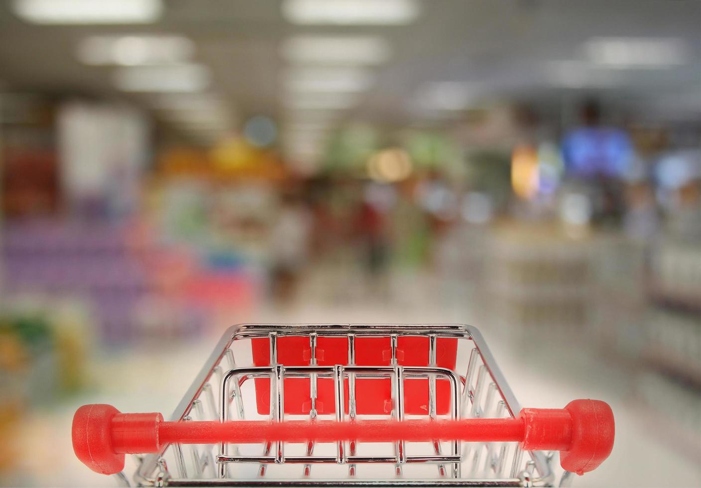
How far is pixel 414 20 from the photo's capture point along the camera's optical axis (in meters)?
5.57

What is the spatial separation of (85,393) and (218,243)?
4335 millimetres

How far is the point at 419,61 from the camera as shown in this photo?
288 inches

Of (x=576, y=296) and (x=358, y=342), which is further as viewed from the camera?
(x=576, y=296)

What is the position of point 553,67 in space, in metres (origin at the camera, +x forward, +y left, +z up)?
(7.49, -2.51, 2.17)

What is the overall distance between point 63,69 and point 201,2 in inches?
155

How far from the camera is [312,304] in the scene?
2.15 m

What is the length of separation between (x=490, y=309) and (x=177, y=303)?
3155 mm

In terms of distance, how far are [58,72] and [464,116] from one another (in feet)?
22.8

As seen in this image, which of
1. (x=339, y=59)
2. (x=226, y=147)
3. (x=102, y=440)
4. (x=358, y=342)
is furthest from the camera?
(x=226, y=147)

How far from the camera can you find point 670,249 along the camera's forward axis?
3.85 m

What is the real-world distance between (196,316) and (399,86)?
229 inches

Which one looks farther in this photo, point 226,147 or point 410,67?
point 226,147

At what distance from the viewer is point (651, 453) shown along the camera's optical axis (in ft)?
5.66

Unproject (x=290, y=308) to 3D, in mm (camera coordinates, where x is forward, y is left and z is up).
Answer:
(3064, 306, -326)

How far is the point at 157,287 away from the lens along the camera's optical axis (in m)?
6.23

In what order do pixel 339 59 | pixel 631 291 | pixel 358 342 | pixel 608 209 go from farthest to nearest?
pixel 608 209 > pixel 339 59 > pixel 631 291 > pixel 358 342

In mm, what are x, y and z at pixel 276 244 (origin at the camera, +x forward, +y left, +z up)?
(8094, 986, -3)

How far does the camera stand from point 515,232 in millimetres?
6703

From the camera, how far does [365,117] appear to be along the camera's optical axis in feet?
38.6

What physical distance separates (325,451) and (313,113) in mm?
10619

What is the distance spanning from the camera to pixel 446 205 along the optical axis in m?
12.8
